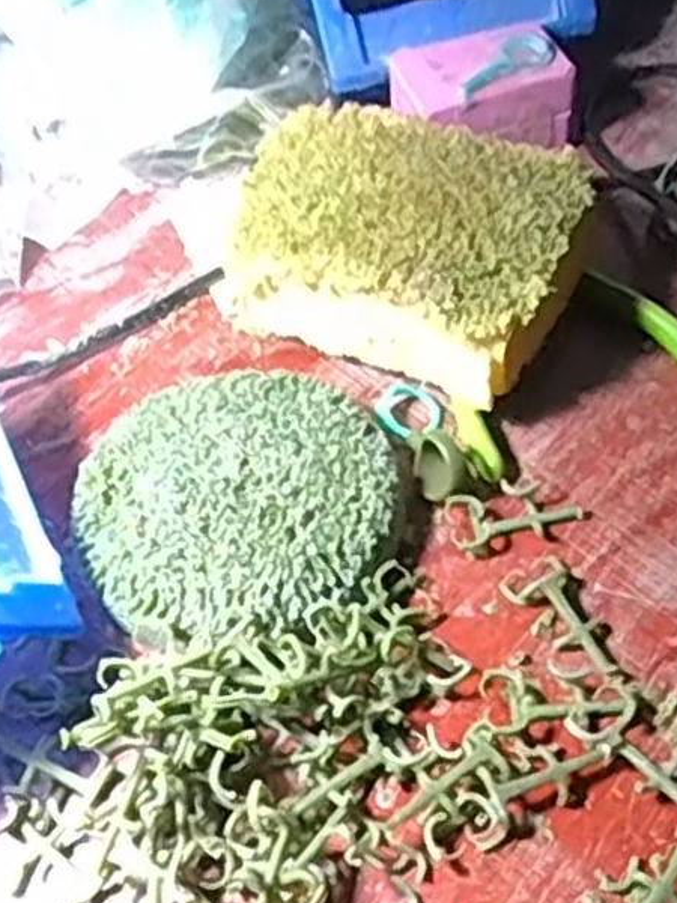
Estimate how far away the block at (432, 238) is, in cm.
38.6
